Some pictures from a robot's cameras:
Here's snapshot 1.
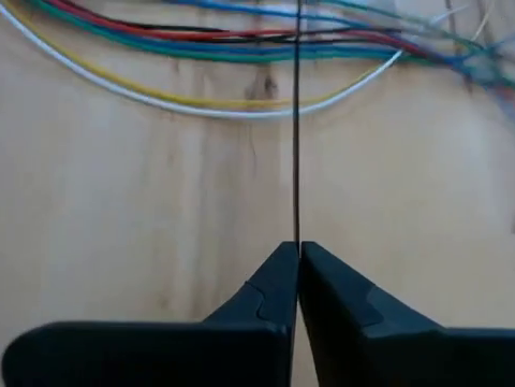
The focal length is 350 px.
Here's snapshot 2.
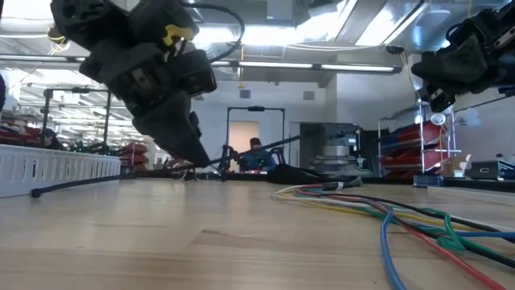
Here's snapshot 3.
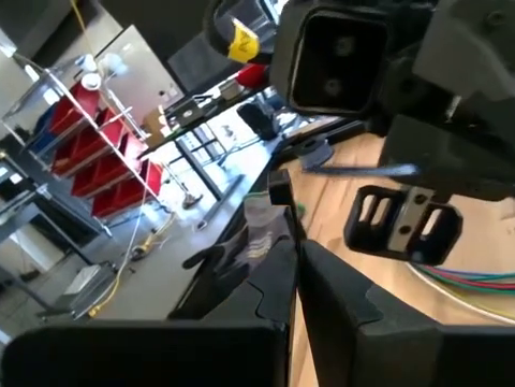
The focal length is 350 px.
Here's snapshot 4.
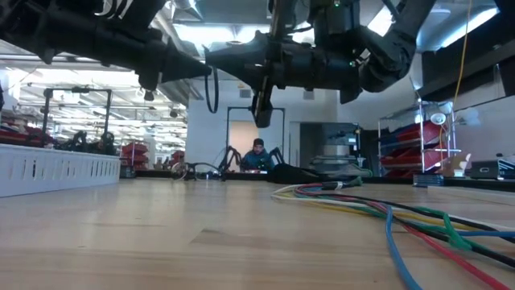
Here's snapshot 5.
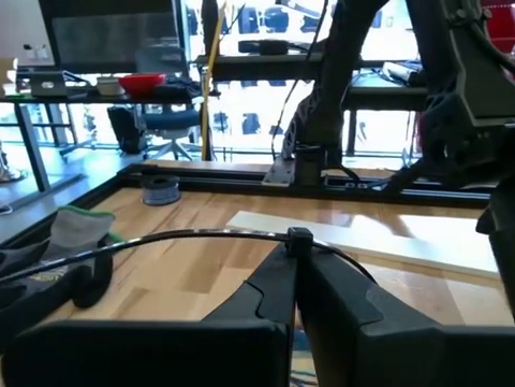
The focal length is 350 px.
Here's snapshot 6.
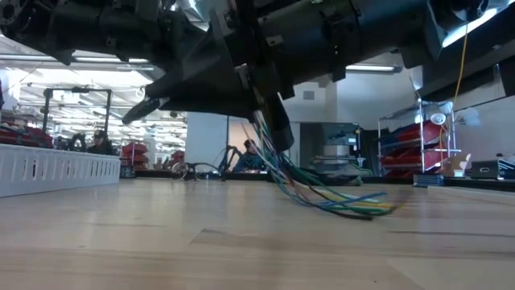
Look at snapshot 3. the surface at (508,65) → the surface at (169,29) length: 369 cm
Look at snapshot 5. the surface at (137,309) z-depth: 36 cm
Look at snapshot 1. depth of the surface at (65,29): 15 cm
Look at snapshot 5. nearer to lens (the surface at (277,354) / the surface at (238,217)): the surface at (277,354)
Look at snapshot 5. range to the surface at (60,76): 206 cm
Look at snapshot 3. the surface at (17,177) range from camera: 291 cm
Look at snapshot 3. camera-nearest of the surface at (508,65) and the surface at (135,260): the surface at (508,65)
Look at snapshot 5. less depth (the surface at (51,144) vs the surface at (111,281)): the surface at (111,281)
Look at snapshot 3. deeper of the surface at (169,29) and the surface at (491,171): the surface at (169,29)
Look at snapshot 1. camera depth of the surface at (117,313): 12 cm
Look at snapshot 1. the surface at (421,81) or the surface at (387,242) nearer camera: the surface at (387,242)
